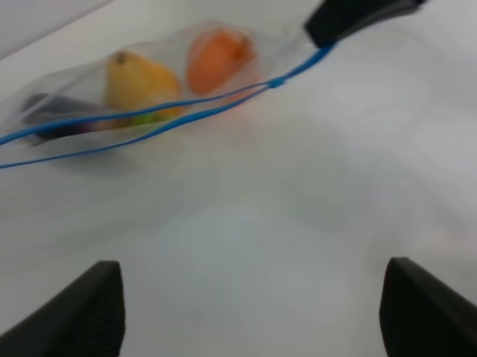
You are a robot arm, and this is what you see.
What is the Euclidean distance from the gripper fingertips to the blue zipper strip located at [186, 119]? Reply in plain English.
The Euclidean distance from the gripper fingertips to the blue zipper strip located at [186, 119] is 35.5 centimetres.
